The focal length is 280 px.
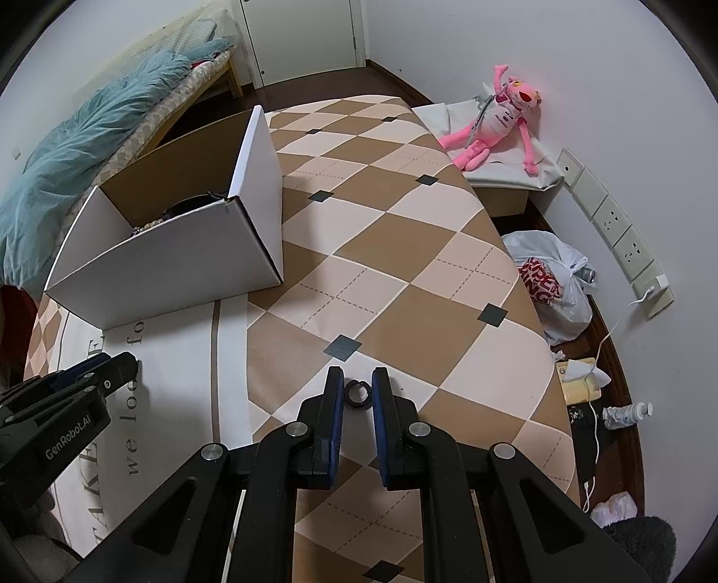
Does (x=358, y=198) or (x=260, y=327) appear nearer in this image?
(x=260, y=327)

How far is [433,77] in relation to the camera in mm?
905

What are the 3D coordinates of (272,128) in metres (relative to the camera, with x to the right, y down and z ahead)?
(-0.100, -0.209, 0.269)

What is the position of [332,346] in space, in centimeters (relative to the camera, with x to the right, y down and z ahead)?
(-1.3, 2.1, 14.1)

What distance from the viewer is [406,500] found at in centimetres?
10.2

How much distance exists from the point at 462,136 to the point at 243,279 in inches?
28.91

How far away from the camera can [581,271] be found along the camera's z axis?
44.1 centimetres

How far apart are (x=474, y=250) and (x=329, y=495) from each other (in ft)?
0.52

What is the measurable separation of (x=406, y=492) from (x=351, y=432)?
0.129 ft

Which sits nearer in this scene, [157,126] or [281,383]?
[281,383]

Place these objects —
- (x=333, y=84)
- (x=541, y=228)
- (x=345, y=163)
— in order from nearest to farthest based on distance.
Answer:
1. (x=345, y=163)
2. (x=541, y=228)
3. (x=333, y=84)

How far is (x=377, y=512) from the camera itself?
100 mm

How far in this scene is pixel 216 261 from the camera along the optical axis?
13.0 cm

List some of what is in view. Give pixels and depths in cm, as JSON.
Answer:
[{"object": "plastic bag", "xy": [552, 278], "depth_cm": 42.9}, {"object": "pink plush toy", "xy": [498, 121], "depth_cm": 53.4}, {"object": "checked table", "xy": [404, 251], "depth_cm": 16.4}]

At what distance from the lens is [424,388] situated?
12.6 cm

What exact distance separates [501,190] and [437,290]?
1.950 feet

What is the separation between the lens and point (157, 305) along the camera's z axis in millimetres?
150

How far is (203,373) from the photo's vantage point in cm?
13.9
